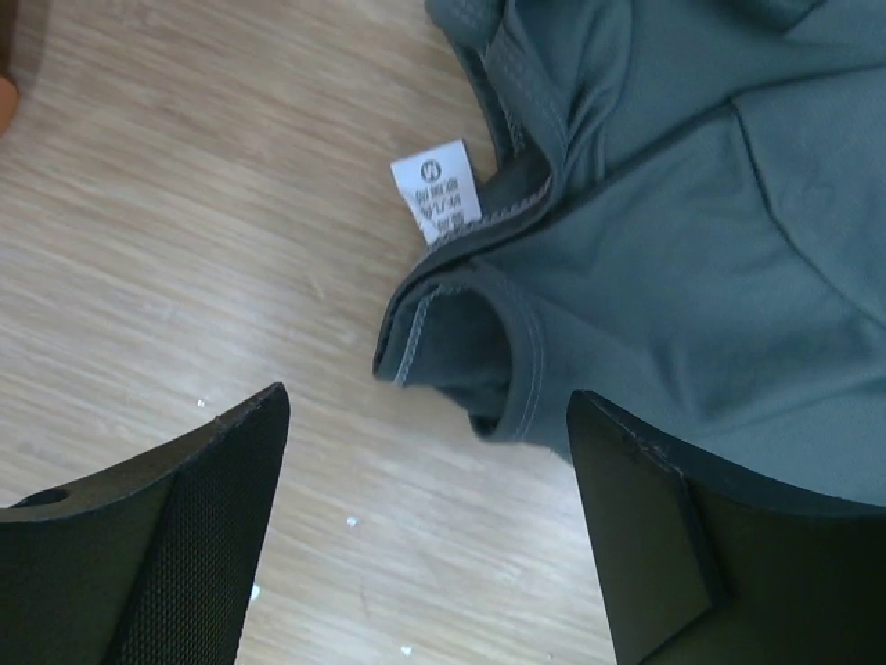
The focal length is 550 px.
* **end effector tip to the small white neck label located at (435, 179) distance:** 8 centimeters
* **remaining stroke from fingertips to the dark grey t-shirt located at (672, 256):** 6 centimeters
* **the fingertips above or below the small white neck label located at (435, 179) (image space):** below
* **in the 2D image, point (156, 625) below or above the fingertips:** below
